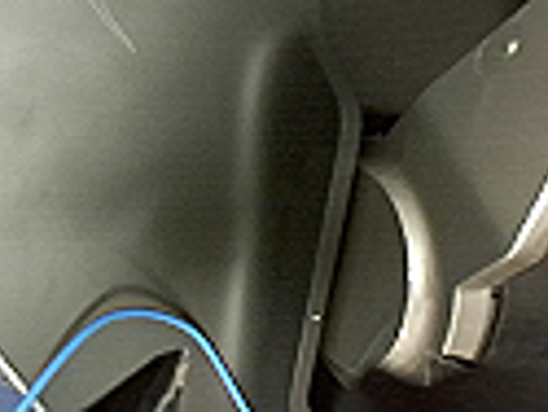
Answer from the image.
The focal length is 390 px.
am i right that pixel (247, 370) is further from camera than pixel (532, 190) yes
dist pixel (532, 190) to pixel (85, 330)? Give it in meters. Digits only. 0.190
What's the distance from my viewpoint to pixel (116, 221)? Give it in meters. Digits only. 0.181
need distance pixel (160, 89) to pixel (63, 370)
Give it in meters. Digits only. 0.143
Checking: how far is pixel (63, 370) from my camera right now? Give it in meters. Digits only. 0.180
